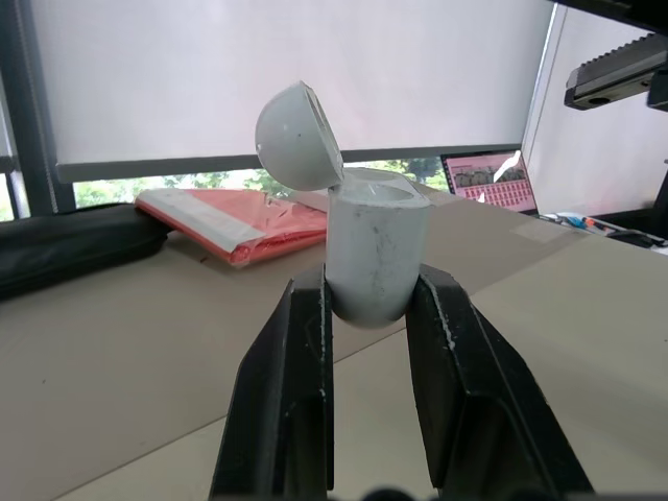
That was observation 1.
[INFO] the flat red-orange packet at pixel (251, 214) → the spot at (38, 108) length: 381 millimeters.
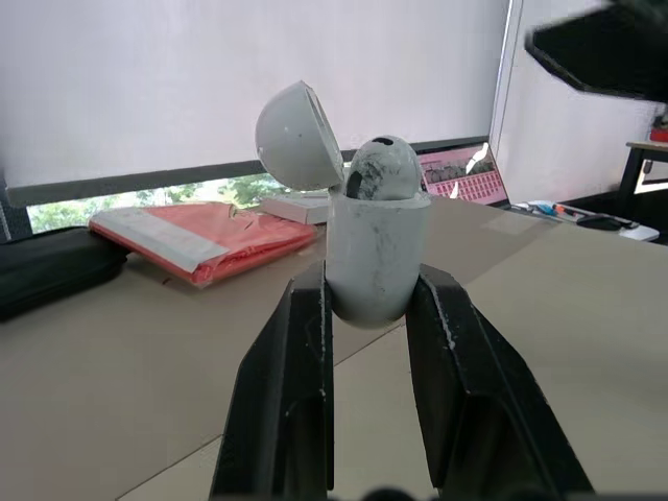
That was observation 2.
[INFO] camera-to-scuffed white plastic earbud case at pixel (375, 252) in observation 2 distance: 80 millimeters.
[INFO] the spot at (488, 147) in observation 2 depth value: 1203 millimeters.
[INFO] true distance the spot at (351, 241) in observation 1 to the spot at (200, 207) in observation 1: 409 millimeters.
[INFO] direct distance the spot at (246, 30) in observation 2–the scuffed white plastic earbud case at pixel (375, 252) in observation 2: 806 millimeters.
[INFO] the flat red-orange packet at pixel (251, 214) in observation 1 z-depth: 471 millimeters.
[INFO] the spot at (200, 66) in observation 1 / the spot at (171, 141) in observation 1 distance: 136 millimeters.
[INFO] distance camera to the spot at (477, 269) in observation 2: 454 millimeters.
